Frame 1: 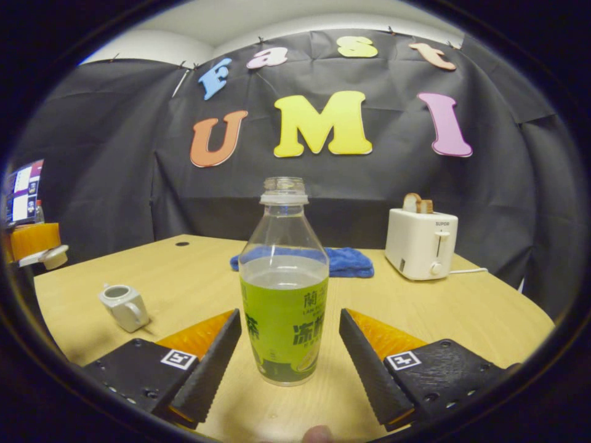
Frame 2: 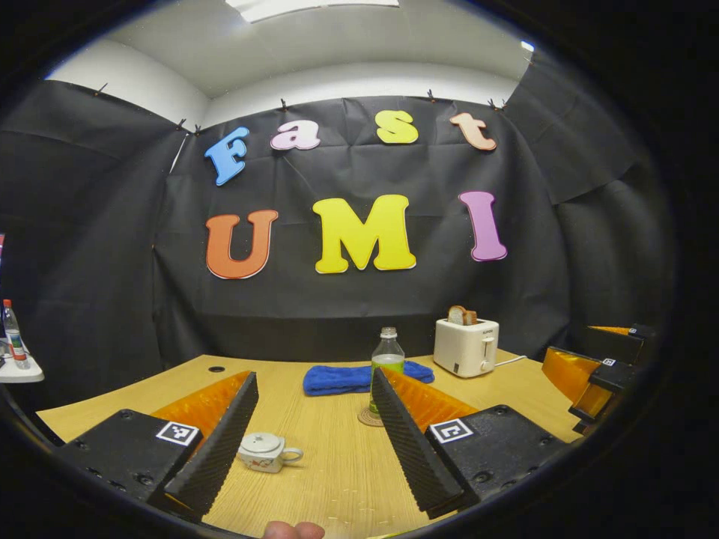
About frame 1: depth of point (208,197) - 32 in.
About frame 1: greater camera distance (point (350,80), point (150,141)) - Point (150,141).
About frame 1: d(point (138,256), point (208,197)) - 17 in.
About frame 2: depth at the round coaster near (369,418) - 15 in.
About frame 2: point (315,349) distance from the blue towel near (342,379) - 10 in.
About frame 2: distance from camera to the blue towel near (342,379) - 20 in.
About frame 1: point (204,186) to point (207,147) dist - 9 in.
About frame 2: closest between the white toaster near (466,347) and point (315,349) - The white toaster near (466,347).
